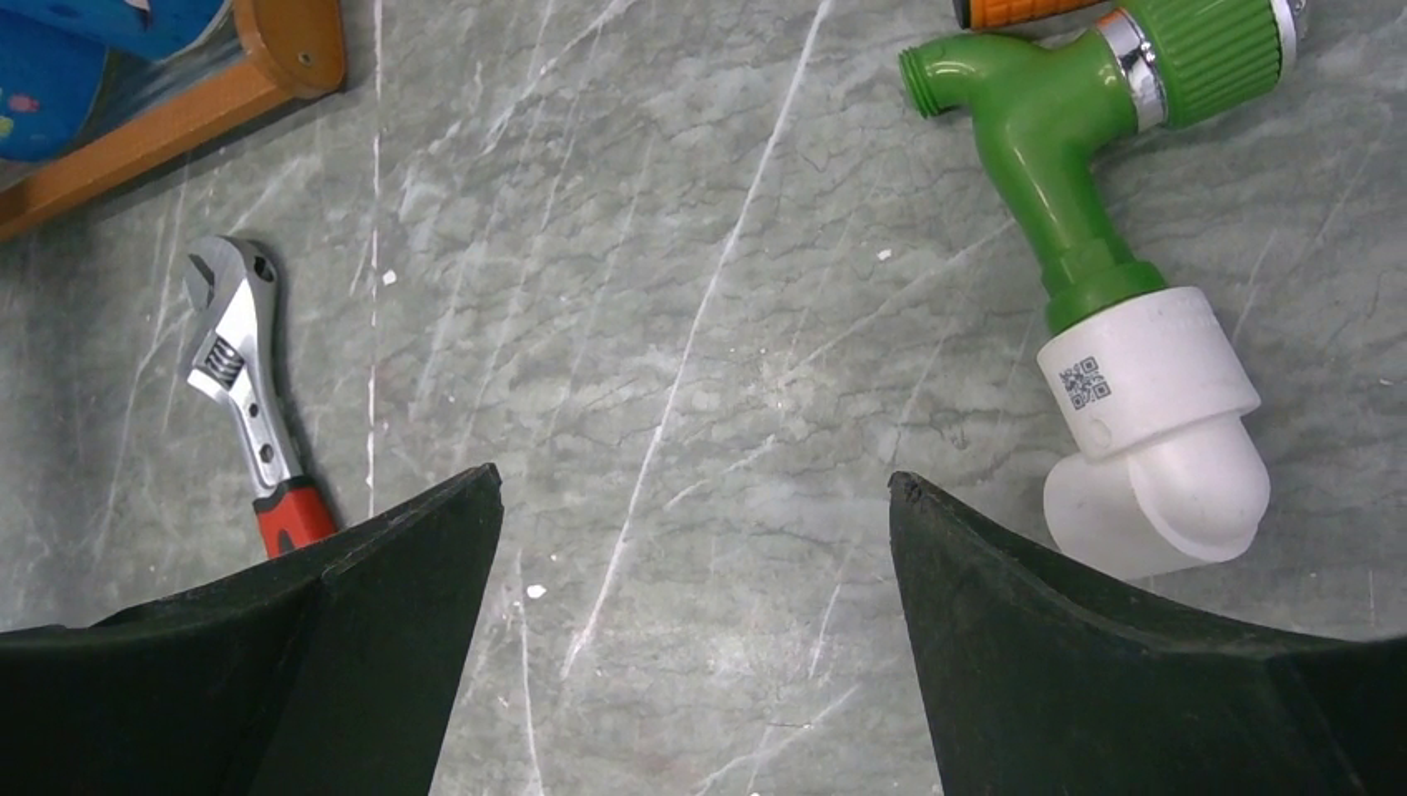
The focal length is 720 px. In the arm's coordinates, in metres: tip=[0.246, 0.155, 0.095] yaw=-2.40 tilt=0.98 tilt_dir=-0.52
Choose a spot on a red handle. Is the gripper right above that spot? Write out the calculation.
Red handle: pixel (296, 518)
Going straight down, the gripper lands at: (812, 463)
Offset right in the image ~ -0.215 m
Offset up in the image ~ -0.028 m
Image right, in the arm's axes = (cos(yaw), sin(yaw)) = (cos(-2.40), sin(-2.40)) = (-0.737, -0.675)
Image up, in the arm's axes = (-sin(yaw), cos(yaw)) = (0.675, -0.737)
Move = offset right * image right + offset up * image up = -0.215 * (-0.737, -0.675) + (-0.028) * (0.675, -0.737) = (0.140, 0.166) m
Goal = tip + move = (0.246, 0.155) + (0.140, 0.166) = (0.386, 0.321) m
Length of the move = sqrt(0.140**2 + 0.166**2) = 0.217 m
Lined up (within 0.02 m)? 0.217 >= 0.02, so no
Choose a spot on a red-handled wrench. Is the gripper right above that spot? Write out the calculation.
Red-handled wrench: pixel (231, 277)
Going straight down, the gripper lands at: (812, 463)
Offset right in the image ~ -0.255 m
Offset up in the image ~ 0.075 m
Image right, in the arm's axes = (cos(yaw), sin(yaw)) = (cos(-2.40), sin(-2.40)) = (-0.737, -0.675)
Image up, in the arm's axes = (-sin(yaw), cos(yaw)) = (0.675, -0.737)
Move = offset right * image right + offset up * image up = -0.255 * (-0.737, -0.675) + 0.075 * (0.675, -0.737) = (0.239, 0.117) m
Goal = tip + move = (0.246, 0.155) + (0.239, 0.117) = (0.485, 0.272) m
Length of the move = sqrt(0.239**2 + 0.117**2) = 0.266 m
Lined up (within 0.02 m)? 0.266 >= 0.02, so no
